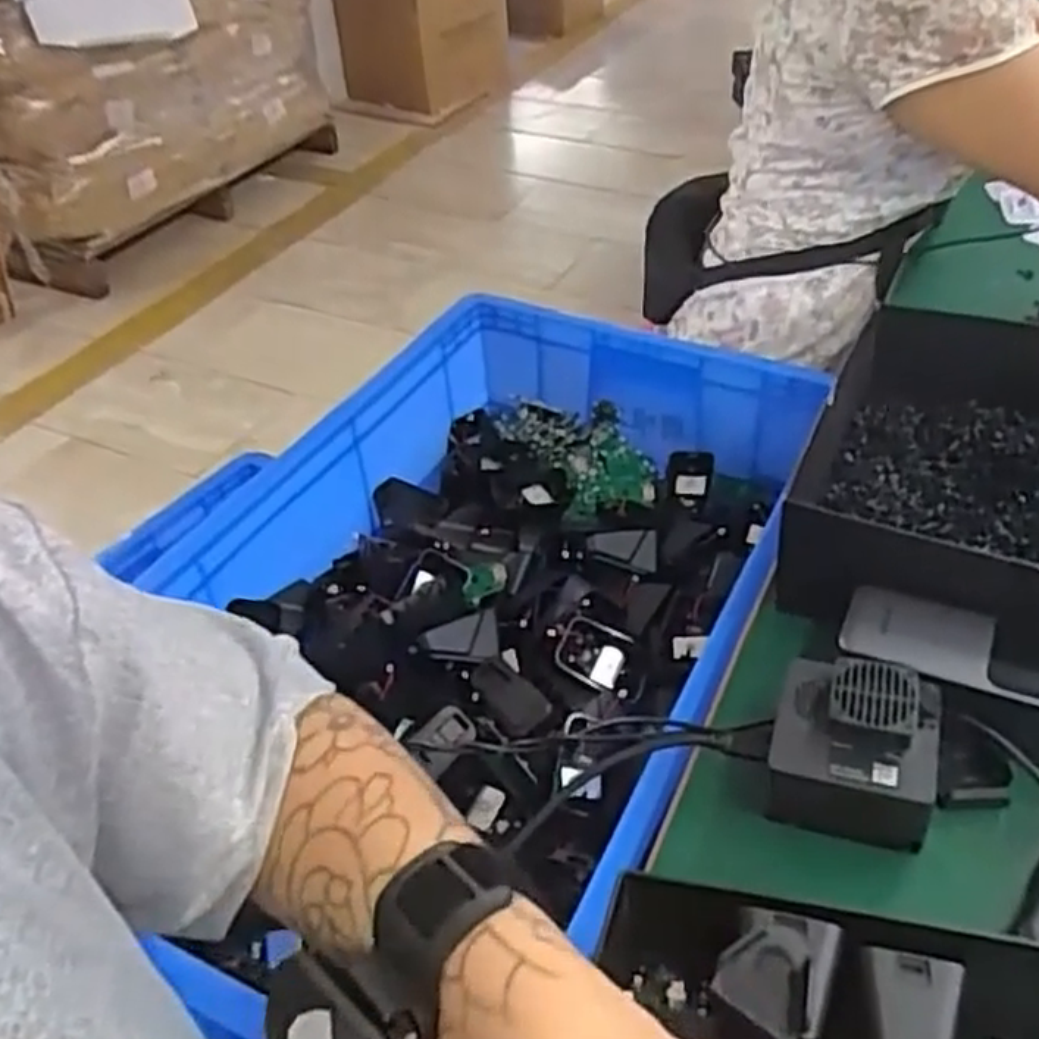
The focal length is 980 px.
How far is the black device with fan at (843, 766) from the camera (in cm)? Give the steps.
Opposite edges: (857, 658), (857, 842)
Actual size ≈ 9.1 cm
Size in the image = 842 − 658 = 184 px
Depth = focal length × actual size ÷ size in the image = 980 × 9.1 ÷ 184 = 48.5 cm
